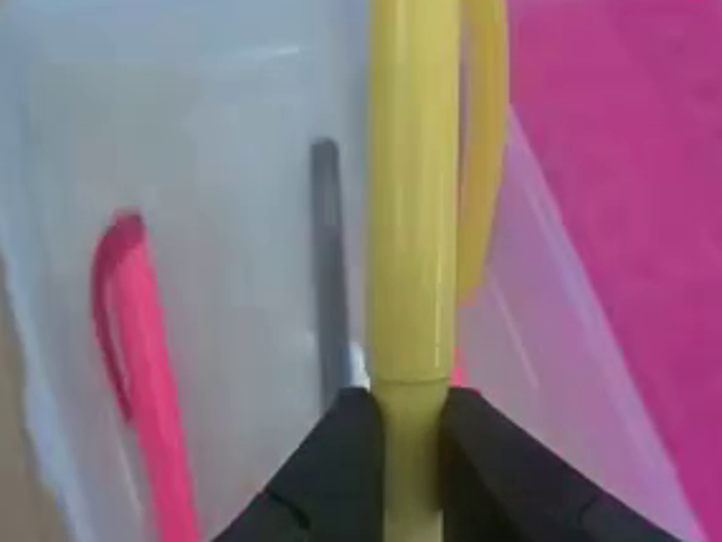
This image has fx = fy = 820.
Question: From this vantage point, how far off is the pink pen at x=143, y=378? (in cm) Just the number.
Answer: 20.0

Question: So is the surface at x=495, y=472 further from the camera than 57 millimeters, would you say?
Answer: yep

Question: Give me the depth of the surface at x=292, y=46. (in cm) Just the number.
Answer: 25.0

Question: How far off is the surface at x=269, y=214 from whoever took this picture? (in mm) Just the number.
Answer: 231

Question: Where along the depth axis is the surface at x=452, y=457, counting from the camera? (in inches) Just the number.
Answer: 3.4

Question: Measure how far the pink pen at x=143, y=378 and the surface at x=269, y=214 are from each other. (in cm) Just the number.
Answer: 6.0

